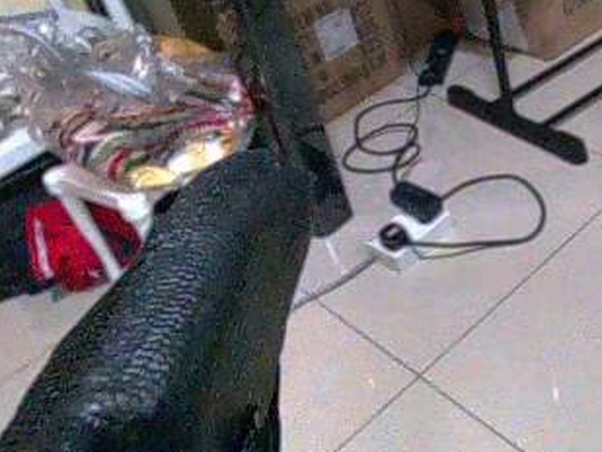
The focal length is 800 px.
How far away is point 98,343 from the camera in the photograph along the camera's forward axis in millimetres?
69

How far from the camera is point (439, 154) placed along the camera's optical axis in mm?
1462

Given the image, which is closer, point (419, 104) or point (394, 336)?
point (394, 336)

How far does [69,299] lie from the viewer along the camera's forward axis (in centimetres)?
149.3

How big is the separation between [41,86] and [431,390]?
725 mm

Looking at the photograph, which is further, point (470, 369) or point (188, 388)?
point (470, 369)

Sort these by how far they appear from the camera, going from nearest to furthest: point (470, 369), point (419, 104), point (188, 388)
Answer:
1. point (188, 388)
2. point (470, 369)
3. point (419, 104)

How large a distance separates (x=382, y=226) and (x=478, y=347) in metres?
0.264

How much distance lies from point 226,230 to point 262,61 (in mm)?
1170

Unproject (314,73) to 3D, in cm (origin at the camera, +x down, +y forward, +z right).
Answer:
(-30.7, 159.1, 3.0)

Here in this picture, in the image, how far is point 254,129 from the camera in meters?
1.305

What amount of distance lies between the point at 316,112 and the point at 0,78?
550 mm

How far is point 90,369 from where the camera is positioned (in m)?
0.067

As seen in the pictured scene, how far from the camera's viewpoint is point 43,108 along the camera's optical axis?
1248 millimetres

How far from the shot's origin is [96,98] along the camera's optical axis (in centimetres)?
116.1

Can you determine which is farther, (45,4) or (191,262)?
(45,4)

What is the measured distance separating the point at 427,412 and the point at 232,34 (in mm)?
621

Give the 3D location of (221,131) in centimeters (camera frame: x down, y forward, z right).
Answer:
(-14.4, 122.7, -11.6)

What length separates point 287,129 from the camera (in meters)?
1.293

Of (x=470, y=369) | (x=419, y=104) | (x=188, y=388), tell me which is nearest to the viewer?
(x=188, y=388)

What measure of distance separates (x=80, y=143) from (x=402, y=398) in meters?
0.584

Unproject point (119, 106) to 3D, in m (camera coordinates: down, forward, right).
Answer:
(-0.171, 1.162, -0.250)

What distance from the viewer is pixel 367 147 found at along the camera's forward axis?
1.550 metres
